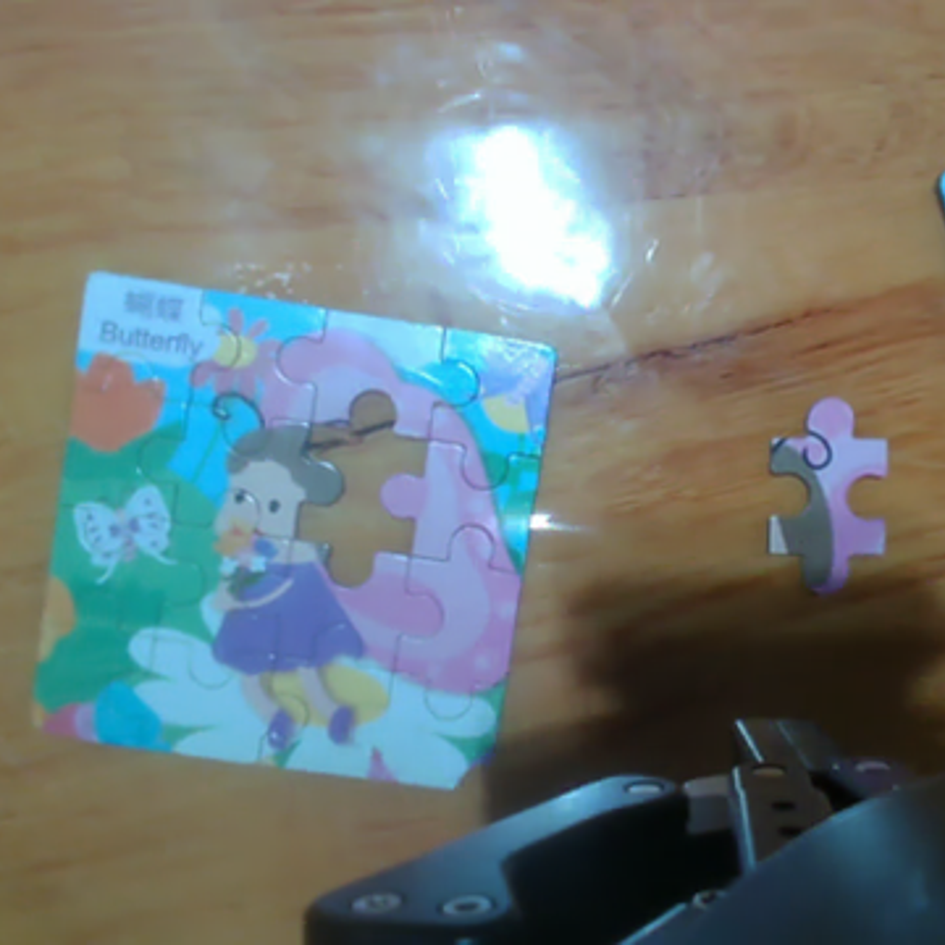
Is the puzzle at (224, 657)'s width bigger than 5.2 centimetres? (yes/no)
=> Yes
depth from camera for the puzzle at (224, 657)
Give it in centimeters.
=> 31.1 centimetres
